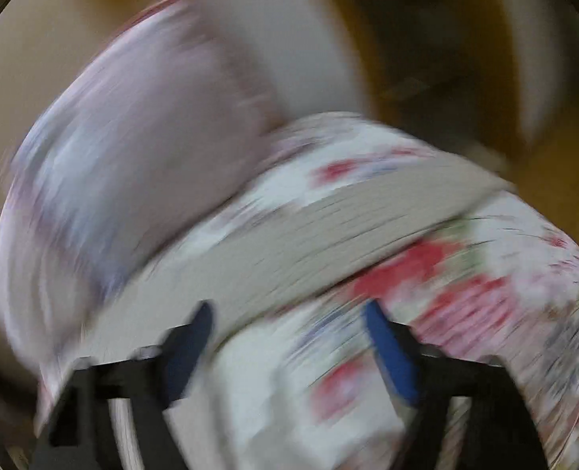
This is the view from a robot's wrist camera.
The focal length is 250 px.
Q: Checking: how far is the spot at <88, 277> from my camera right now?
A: 36.4 cm
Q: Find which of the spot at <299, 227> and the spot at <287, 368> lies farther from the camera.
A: the spot at <299, 227>
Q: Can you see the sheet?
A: yes
